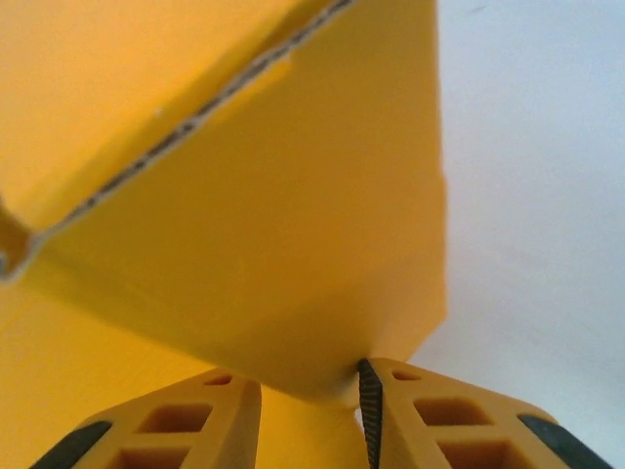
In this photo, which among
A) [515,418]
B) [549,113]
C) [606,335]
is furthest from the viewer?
[549,113]

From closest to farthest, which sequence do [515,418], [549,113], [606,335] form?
[515,418], [606,335], [549,113]

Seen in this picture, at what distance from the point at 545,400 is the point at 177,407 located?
0.139 meters

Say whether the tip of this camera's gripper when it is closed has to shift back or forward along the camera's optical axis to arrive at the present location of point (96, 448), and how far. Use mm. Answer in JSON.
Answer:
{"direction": "back", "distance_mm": 37}

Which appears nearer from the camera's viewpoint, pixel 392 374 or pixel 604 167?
pixel 392 374

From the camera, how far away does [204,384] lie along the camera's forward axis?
7.7 centimetres

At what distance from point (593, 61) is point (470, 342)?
133 mm

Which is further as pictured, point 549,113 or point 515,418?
point 549,113

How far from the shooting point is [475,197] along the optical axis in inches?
6.65

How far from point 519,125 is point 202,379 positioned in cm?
16.6

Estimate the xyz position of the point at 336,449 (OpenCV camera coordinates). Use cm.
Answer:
(0.9, 9.3, 16.4)

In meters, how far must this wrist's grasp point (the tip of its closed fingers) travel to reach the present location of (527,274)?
0.108

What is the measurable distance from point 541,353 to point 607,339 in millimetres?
23

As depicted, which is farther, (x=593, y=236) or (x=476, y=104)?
(x=476, y=104)

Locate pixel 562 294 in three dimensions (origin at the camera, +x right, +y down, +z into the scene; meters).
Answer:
(0.098, 0.024, 0.150)

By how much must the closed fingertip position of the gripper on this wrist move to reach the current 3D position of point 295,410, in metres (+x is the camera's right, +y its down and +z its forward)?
(-0.010, 0.045, 0.079)

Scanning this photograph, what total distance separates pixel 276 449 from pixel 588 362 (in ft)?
0.437

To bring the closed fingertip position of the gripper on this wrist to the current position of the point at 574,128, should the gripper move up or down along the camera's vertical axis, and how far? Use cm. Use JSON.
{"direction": "up", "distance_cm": 8.1}

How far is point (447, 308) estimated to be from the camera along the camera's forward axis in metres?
0.160

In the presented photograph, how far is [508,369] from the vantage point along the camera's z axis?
0.151m

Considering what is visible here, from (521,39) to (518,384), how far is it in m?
0.154

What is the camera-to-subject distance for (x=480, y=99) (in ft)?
0.582

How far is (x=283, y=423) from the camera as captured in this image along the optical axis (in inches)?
6.81

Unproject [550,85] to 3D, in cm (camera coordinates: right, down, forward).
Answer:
(10.5, -6.6, 16.8)

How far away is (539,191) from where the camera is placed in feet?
0.527

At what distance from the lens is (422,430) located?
60mm

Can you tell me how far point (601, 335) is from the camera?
5.62 inches
